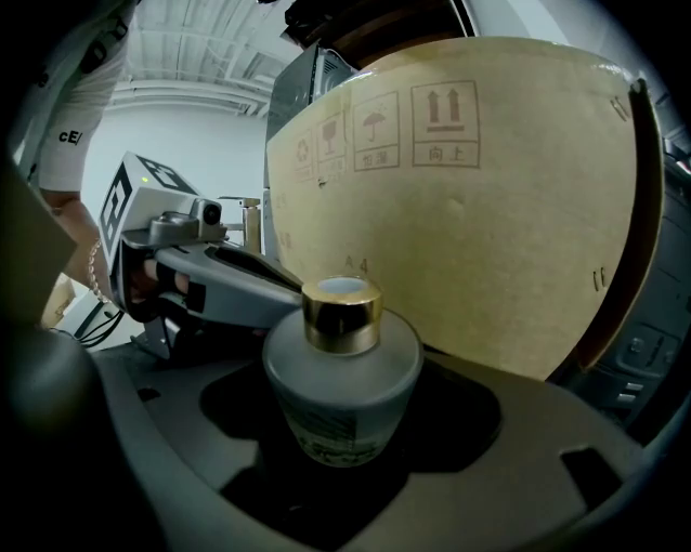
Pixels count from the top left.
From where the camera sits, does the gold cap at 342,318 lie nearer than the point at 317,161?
Yep

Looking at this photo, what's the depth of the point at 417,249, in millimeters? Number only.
135

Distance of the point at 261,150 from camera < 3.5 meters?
Yep

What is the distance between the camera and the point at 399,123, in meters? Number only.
0.100

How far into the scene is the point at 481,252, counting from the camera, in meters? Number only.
0.101

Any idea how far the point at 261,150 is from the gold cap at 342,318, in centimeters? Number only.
288.7

